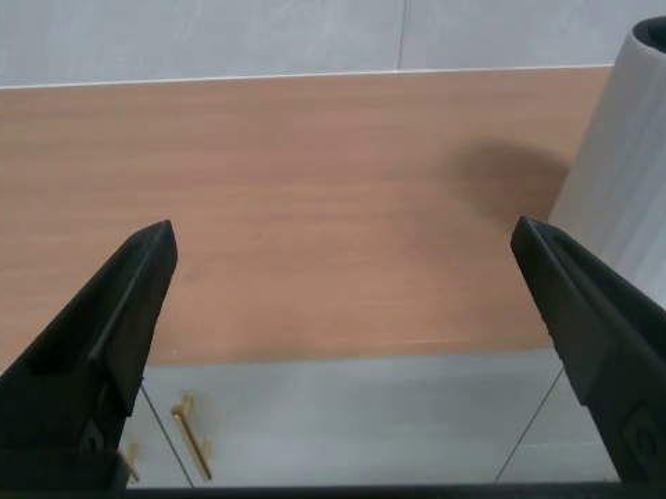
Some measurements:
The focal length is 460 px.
Looking through the camera, the point at (85, 22) is about 69.1 cm away.
The distance from the camera to the point at (212, 173) comes out to 53.6 cm.
Relative to the camera, the point at (31, 74) is deeper than the point at (292, 426) by 29.1 cm.
The distance from the camera to the point at (573, 39) is 79.2 cm.
The nearer to the camera, of the point at (90, 236) and the point at (376, 94), is the point at (90, 236).
